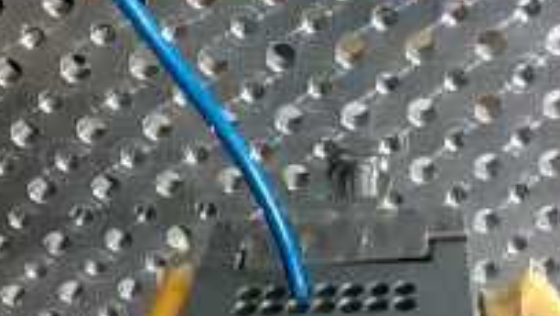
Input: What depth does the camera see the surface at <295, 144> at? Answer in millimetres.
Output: About 254 millimetres.
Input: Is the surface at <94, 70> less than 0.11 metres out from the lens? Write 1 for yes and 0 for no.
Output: 0
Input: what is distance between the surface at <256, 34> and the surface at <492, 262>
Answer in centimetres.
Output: It comes to 11.0 centimetres.
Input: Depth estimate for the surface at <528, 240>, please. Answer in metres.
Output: Estimated at 0.264 metres.
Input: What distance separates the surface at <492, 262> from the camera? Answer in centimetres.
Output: Approximately 27.1 centimetres.
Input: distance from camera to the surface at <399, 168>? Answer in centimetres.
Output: 25.6 centimetres, roughly.
